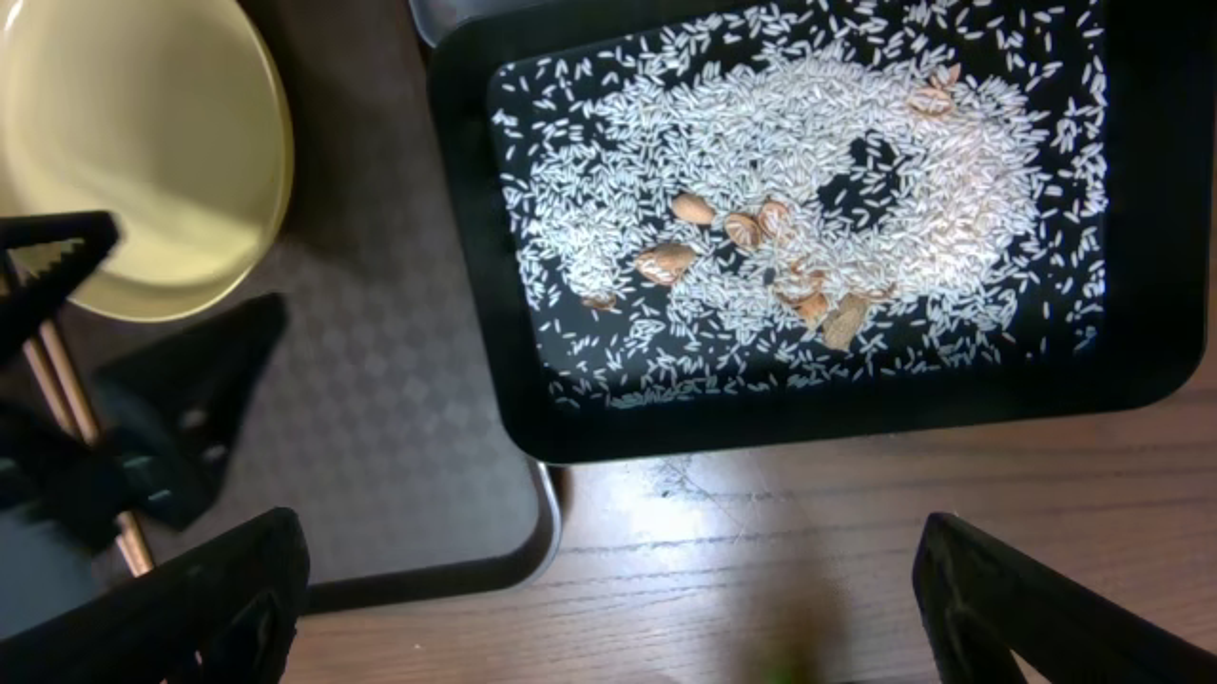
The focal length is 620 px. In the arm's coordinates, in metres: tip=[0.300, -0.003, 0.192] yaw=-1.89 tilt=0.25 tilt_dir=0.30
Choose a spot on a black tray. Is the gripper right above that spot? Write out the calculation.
Black tray: pixel (1143, 360)
Where the gripper would land: (668, 319)
Offset right in the picture ≈ 0.196 m
Offset up in the picture ≈ -0.009 m
Picture right, in the arm's axes = (cos(yaw), sin(yaw)) = (cos(-1.89), sin(-1.89)) = (-0.314, -0.949)
Picture up, in the arm's axes = (-sin(yaw), cos(yaw)) = (0.949, -0.314)
Move = offset right × picture right + offset up × picture up = 0.196 × (-0.314, -0.949) + (-0.009) × (0.949, -0.314) = (-0.070, -0.183) m
Goal = tip + move = (0.300, -0.003) + (-0.070, -0.183) = (0.230, -0.186) m
Length of the move = √((-0.070)² + (-0.183)²) = 0.196 m
Lined up (within 0.02 m)? 0.196 ≥ 0.02, so no
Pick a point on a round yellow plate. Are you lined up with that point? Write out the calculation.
Round yellow plate: pixel (145, 124)
Where the gripper would land: (668, 319)
Offset right in the picture ≈ -0.263 m
Offset up in the picture ≈ 0.091 m
Picture right, in the arm's axes = (cos(yaw), sin(yaw)) = (cos(-1.89), sin(-1.89)) = (-0.314, -0.949)
Picture up, in the arm's axes = (-sin(yaw), cos(yaw)) = (0.949, -0.314)
Move = offset right × picture right + offset up × picture up = -0.263 × (-0.314, -0.949) + 0.091 × (0.949, -0.314) = (0.169, 0.221) m
Goal = tip + move = (0.300, -0.003) + (0.169, 0.221) = (0.469, 0.218) m
Length of the move = √(0.169² + 0.221²) = 0.278 m
Lined up (within 0.02 m)? 0.278 ≥ 0.02, so no
